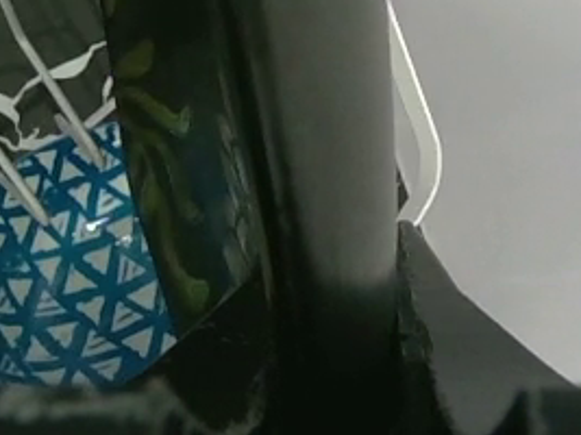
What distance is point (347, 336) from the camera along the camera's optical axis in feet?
0.337

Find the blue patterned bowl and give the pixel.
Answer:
(48, 277)

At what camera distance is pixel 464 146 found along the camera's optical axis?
498mm

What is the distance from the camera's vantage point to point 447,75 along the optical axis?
46.7cm

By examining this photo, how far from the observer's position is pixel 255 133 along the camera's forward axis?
86 millimetres

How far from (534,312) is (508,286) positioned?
25 mm

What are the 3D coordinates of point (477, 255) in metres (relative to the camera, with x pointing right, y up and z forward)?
(0.123, -0.025, 0.560)

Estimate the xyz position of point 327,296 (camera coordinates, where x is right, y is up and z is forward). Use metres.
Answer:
(0.004, -0.009, 0.098)

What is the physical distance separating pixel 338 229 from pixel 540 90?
37.0 centimetres

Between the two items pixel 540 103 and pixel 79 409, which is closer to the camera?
pixel 79 409

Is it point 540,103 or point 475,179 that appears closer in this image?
point 540,103

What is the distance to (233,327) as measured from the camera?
9.6 cm

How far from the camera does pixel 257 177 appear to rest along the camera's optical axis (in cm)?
8.9

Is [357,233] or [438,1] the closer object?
[357,233]

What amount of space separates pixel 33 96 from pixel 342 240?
0.854ft

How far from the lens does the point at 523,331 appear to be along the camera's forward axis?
1.928 feet

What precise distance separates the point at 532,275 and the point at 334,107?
1.560 feet

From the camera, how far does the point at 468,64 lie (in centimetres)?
45.3
